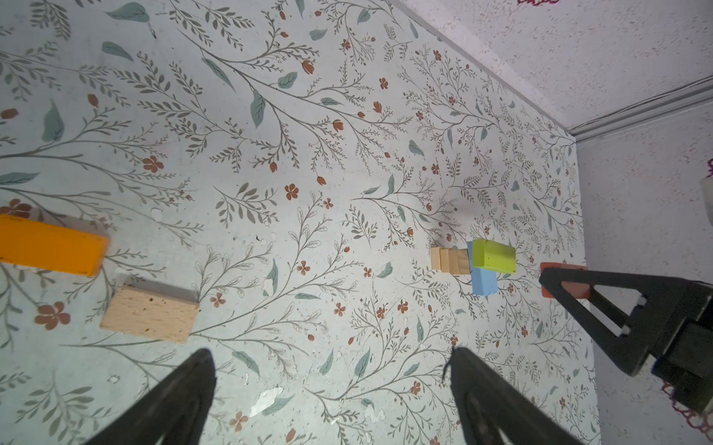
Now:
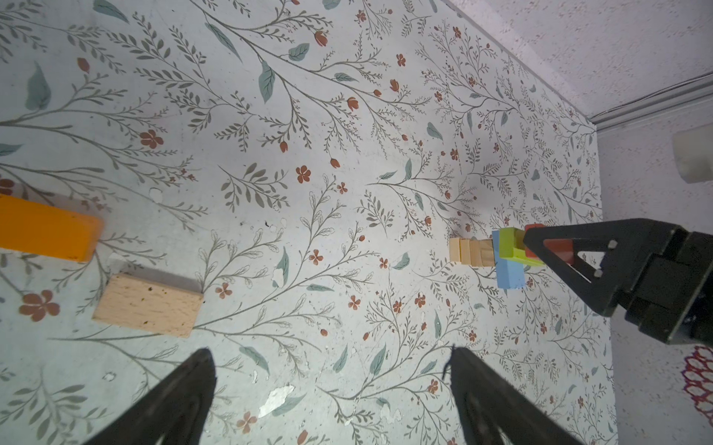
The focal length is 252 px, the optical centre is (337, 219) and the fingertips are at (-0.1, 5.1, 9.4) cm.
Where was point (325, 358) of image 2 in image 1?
[312, 362]
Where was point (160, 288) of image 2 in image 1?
[160, 298]
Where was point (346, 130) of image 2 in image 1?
[331, 150]
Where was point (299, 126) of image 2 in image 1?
[288, 147]
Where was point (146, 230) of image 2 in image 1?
[148, 246]
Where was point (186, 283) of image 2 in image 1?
[184, 294]
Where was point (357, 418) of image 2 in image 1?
[343, 417]
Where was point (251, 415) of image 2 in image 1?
[243, 414]
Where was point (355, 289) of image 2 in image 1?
[340, 297]
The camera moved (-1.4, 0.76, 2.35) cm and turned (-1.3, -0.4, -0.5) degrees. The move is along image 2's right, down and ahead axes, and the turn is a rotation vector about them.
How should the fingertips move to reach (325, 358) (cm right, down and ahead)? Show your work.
Match in image 1: (312, 362)
Lens distortion: small
Without the rotation = (312, 362) rotated by (1.3, 0.4, 0.5) degrees = (313, 354)
Shift in x = 313 - 325 = -12 px
Pixels from centre = 313 - 337 = -24 px
Depth = (focal length * move right - pixels from centre * move ahead) / shift = (252 * (-1.4) - (-24) * 2.35) / (-12) = (-352.8 - (-56.4)) / (-12) = -296.4 / (-12) = 24.7 cm
Right of the camera: about -1.2 cm
Down from the camera: about 12.7 cm
Offset = (right, down, depth) - fingertips = (-1.2, 12.7, 24.7) - (-0.1, 5.1, 9.4) = (-1.1, 7.6, 15.3) cm
If I closed now, would that point be between the fingertips? no
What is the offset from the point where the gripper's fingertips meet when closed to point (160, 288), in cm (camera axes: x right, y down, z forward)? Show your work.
Match in image 1: (160, 298)
Lens distortion: small
Without the rotation = (160, 298) rotated by (1.3, 0.4, 0.5) degrees = (163, 290)
Shift in x = 163 - 160 = 3 px, too small to triangulate
Depth: about 18.0 cm
Right of the camera: about -12.6 cm
Down from the camera: about 4.6 cm
Offset = (right, down, depth) - fingertips = (-12.6, 4.6, 18.0) - (-0.1, 5.1, 9.4) = (-12.5, -0.5, 8.6) cm
If I closed now, would that point be between the fingertips? no
